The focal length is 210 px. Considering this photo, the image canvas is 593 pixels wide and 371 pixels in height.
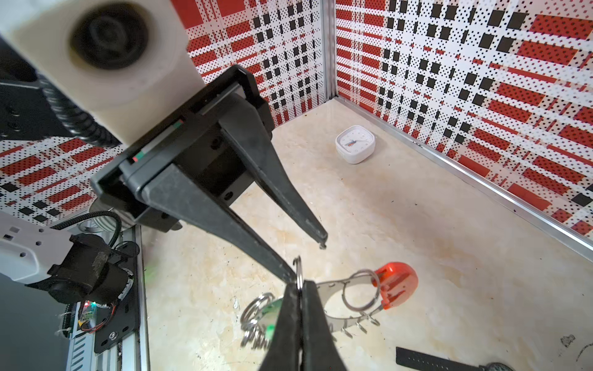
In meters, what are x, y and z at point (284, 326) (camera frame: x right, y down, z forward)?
(-0.005, 0.045, 0.068)

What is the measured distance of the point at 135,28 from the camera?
0.057 m

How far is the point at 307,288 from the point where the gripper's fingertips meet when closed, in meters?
0.013

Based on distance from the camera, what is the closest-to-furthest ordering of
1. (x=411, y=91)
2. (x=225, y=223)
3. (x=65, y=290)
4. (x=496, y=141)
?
1. (x=225, y=223)
2. (x=65, y=290)
3. (x=496, y=141)
4. (x=411, y=91)

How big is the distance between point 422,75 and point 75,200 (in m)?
0.994

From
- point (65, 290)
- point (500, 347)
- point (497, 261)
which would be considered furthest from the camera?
point (497, 261)

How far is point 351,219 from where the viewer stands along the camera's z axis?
45.9cm

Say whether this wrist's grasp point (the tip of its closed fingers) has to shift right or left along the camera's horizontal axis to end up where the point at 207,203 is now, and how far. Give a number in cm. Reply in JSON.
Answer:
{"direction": "left", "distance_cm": 4.4}

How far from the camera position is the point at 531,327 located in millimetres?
307

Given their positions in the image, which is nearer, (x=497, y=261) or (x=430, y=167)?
(x=497, y=261)

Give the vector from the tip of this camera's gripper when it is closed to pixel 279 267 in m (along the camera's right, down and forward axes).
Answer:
(-0.009, -0.012, 0.005)

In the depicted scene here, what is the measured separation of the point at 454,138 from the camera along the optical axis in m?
0.531

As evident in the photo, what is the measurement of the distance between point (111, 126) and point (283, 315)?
0.348 ft

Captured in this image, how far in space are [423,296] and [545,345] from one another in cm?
15.5

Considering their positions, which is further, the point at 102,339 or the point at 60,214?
the point at 60,214

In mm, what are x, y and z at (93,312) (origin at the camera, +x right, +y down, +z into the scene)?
(-400, 238, 403)

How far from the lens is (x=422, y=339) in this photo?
12.47 inches

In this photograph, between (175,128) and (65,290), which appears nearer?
(175,128)

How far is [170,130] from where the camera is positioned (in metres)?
0.111

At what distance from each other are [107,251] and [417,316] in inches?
21.28

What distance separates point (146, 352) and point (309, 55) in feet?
2.705

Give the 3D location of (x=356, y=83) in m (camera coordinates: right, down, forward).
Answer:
(0.196, -0.315, 0.719)

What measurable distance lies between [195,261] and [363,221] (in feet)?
1.226

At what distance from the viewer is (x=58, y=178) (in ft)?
1.777

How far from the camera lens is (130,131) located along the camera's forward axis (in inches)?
4.06

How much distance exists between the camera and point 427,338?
0.317 m

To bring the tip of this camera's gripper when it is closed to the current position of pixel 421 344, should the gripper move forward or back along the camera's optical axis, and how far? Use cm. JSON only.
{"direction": "forward", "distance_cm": 21.9}
